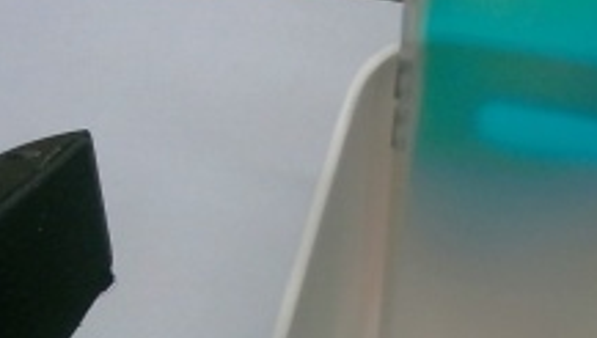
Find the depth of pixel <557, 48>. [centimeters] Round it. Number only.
11

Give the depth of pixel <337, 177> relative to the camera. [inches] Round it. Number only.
5

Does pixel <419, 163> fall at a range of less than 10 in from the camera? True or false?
true

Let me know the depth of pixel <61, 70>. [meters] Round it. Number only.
0.28

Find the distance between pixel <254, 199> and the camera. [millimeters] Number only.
232

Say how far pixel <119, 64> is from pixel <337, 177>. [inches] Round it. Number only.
7

